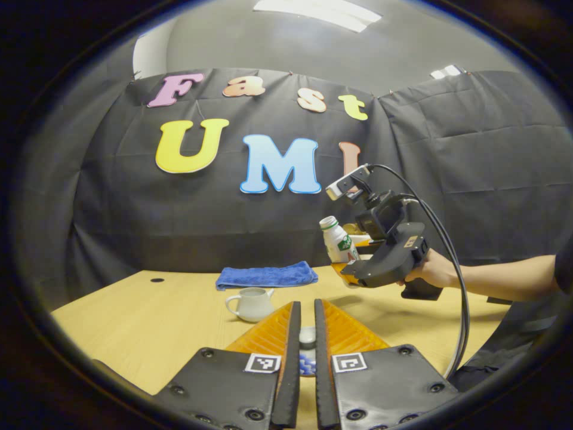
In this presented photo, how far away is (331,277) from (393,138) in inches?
42.53

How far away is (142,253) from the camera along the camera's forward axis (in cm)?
70.5

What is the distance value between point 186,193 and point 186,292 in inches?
19.21

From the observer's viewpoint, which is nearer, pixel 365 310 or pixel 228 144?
pixel 365 310

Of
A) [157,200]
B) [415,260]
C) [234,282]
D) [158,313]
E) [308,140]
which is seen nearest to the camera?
[415,260]

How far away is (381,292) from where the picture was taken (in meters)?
0.48

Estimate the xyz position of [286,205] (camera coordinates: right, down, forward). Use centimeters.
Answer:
(-0.2, -4.9, 88.0)

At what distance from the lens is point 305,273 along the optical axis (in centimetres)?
70.3

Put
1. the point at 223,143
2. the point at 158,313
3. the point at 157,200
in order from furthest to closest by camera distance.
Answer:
the point at 223,143
the point at 157,200
the point at 158,313

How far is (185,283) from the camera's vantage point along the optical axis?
610mm

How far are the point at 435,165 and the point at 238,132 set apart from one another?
3.577 feet

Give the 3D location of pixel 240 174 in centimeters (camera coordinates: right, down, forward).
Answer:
(-21.6, -21.4, 84.7)

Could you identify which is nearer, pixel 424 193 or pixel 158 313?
pixel 158 313

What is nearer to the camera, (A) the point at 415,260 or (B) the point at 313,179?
(A) the point at 415,260

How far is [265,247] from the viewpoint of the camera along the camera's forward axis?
0.84 m

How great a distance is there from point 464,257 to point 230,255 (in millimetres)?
1176

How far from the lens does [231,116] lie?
0.87 metres

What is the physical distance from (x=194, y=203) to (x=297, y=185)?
1.603ft

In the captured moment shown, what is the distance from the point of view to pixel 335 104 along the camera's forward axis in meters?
1.04

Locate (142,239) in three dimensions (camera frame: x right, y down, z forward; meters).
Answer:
(-0.687, 0.119, 0.706)

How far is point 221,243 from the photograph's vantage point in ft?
2.61

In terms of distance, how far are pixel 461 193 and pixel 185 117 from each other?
1.55 meters

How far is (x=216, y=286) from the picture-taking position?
0.58 metres
